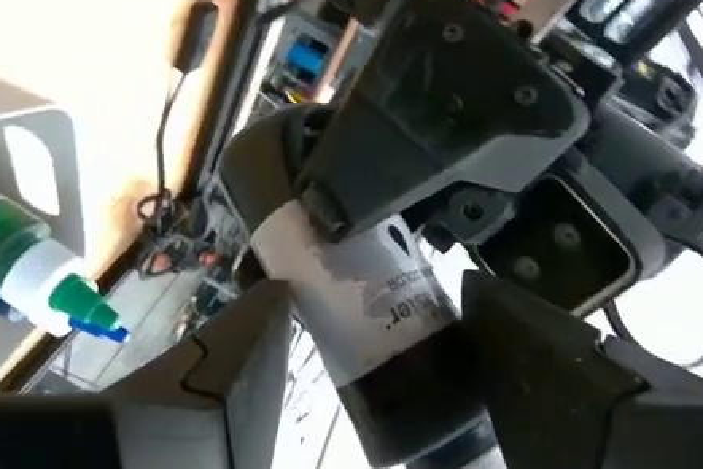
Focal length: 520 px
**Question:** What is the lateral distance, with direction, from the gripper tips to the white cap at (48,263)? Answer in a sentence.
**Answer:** The off-center distance of the white cap at (48,263) from the gripper centerline is 0.11 m left.

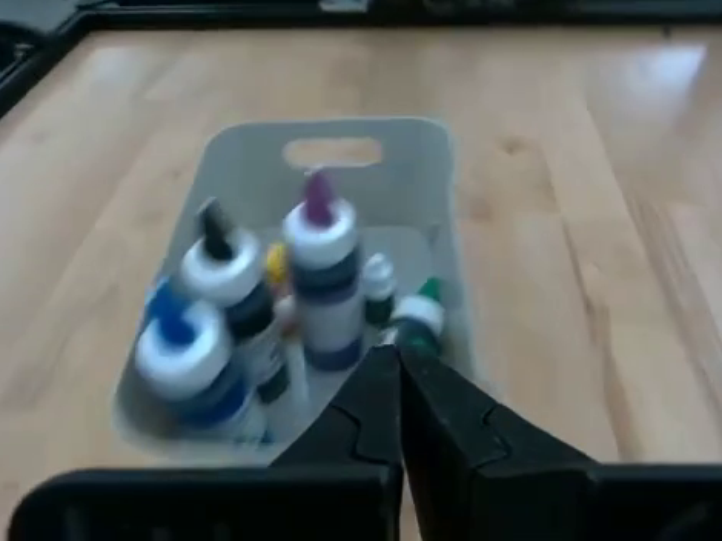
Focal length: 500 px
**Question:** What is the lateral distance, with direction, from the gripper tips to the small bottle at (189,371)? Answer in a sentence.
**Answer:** The off-center distance of the small bottle at (189,371) from the gripper centerline is 0.06 m left.

